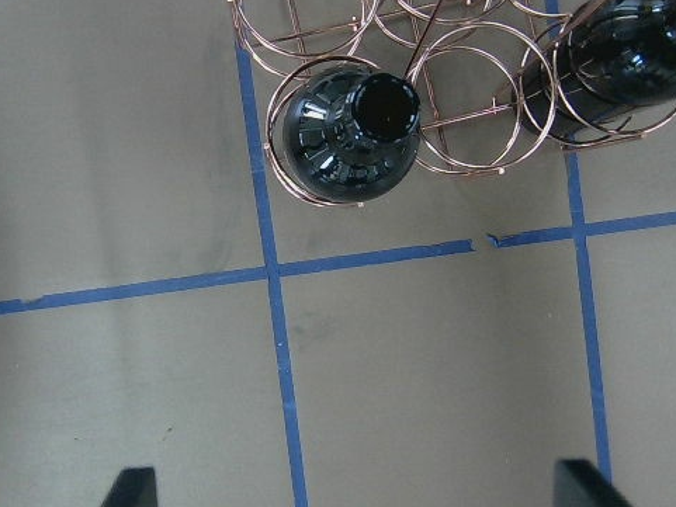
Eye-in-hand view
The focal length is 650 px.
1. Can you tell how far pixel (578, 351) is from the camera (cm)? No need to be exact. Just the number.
52
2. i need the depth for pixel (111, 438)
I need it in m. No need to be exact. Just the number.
0.49
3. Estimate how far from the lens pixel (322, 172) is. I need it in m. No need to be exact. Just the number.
0.33
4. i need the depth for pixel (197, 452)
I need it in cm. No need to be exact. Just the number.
50
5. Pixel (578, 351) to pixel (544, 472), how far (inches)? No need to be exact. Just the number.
4
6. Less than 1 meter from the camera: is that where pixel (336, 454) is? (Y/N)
Y.
